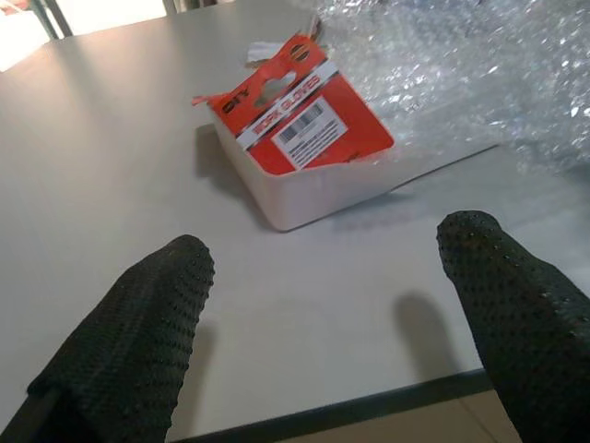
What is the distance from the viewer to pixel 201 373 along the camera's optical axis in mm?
121

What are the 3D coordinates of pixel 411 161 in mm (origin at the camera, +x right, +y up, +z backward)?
(51, 27, -168)

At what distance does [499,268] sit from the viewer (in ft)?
0.239

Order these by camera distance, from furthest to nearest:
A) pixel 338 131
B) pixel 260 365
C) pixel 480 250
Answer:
pixel 338 131, pixel 260 365, pixel 480 250

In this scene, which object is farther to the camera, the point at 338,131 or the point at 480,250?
the point at 338,131

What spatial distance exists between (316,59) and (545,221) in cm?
11.3

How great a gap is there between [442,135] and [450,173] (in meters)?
0.017

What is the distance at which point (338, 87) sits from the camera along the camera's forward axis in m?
0.157

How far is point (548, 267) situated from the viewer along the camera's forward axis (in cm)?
6.8

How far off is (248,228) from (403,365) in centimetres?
8.6

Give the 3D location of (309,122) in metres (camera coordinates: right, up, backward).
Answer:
(0.005, 0.043, -0.162)

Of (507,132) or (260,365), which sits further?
(507,132)

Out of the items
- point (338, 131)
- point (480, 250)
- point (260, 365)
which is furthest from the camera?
point (338, 131)

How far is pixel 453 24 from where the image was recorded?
176 mm

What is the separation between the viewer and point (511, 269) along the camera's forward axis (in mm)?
70

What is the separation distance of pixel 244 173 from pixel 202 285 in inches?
3.82

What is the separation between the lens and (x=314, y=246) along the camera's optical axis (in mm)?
153

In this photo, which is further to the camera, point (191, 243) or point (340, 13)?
point (340, 13)

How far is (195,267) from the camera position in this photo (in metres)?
0.089

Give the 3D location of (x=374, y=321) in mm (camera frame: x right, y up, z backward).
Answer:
(26, -33, -125)

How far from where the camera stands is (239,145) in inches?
6.57

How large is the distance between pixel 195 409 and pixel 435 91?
158 millimetres

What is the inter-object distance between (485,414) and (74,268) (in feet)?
0.539
